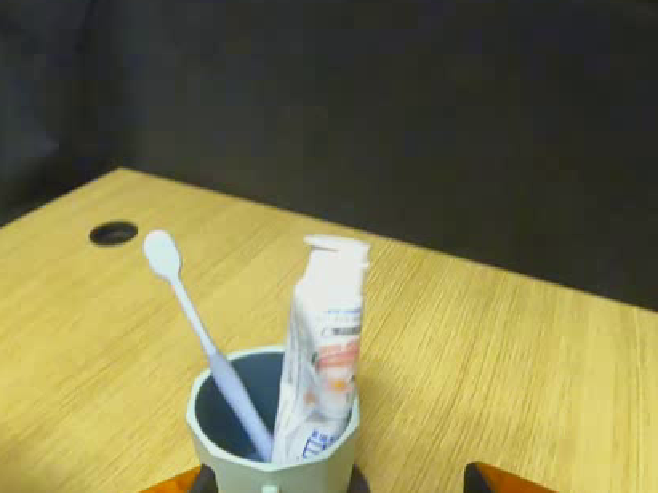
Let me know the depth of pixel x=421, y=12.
Close to 35.1 cm.
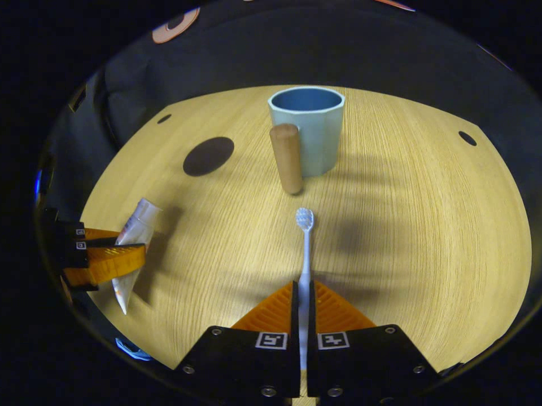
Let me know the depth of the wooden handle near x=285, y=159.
Close to 15.7 cm.
